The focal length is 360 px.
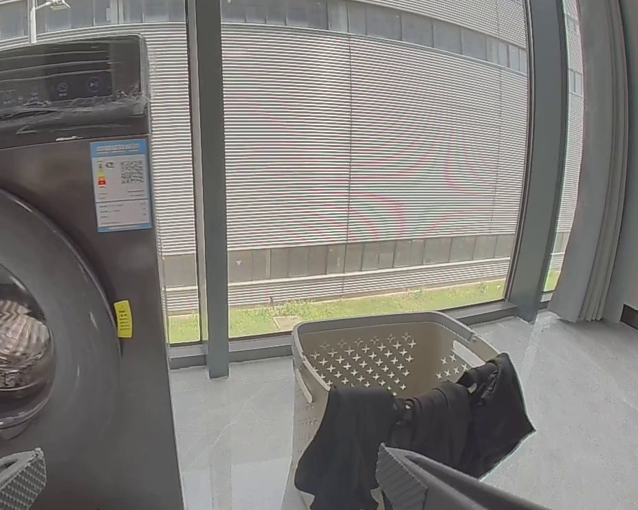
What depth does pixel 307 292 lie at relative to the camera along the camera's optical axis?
4.190ft

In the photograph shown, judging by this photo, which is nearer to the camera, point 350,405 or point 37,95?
point 37,95

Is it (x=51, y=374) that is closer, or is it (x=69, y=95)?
(x=69, y=95)

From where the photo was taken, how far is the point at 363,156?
1.229 m

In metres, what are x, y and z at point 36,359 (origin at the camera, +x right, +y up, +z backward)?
(-0.402, -0.155, -0.396)

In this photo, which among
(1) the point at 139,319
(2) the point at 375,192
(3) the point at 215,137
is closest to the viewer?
(1) the point at 139,319

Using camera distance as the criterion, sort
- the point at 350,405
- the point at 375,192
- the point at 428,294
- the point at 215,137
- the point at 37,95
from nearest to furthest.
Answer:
the point at 37,95
the point at 350,405
the point at 215,137
the point at 375,192
the point at 428,294

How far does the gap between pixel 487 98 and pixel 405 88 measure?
431 millimetres

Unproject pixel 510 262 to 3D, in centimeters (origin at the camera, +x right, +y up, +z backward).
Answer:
(93.2, -2.9, -172.4)

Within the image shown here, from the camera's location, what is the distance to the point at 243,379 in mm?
1057

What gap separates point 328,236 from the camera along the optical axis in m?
1.254

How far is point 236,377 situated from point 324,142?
0.799 m

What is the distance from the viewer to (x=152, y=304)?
16.29 inches

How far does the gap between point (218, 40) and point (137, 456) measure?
3.078 feet

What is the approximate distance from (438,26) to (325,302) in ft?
3.633

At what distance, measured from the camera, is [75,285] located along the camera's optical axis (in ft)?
1.081

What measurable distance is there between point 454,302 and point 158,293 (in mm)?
1470

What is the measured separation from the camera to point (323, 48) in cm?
107.0

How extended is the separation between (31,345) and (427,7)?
154.8 cm

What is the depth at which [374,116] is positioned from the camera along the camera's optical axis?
120.7 cm

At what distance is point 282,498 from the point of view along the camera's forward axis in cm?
66.2

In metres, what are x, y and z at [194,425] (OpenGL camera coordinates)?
(-0.302, -0.449, -0.827)

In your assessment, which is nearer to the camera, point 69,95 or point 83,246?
point 69,95
